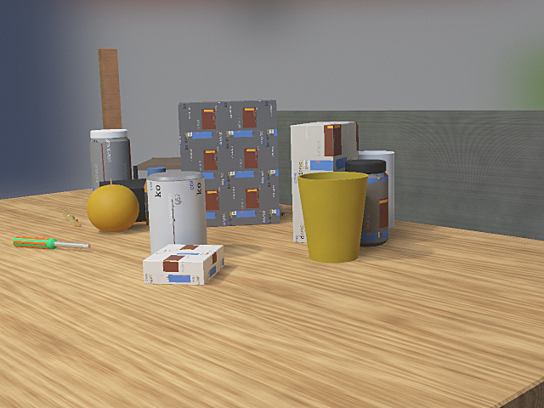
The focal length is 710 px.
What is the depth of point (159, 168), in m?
1.160
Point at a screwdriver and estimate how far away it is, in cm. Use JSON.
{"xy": [45, 243], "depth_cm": 100.1}
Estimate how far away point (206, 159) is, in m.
1.124
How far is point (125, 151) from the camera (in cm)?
133.6
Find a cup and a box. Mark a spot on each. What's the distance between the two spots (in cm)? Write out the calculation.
Cup: pixel (333, 214), depth: about 86.2 cm
Box: pixel (184, 264), depth: about 79.4 cm
Gap in the image plane: about 18.2 cm
Depth gap = 86.2 - 79.4 = 6.8 cm
Distance = sqrt(gap in the image plane^2 + depth gap^2) = sqrt(18.2^2 + 6.8^2) = 19.4 cm
